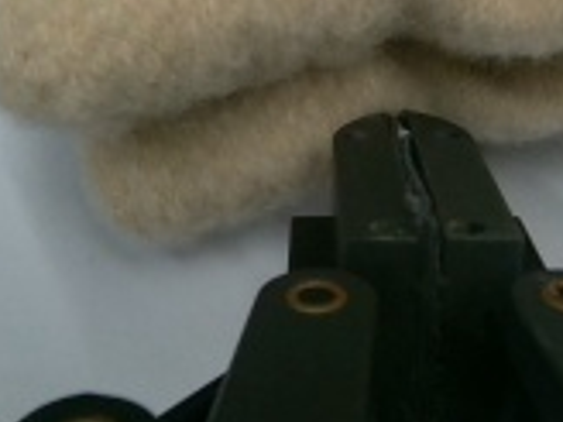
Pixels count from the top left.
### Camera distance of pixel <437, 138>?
About 0.091m.

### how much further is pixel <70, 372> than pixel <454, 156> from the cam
About 0.034m.

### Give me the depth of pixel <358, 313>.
About 0.067m.

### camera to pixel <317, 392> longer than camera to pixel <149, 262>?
No.

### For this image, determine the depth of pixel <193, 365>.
About 0.102m.

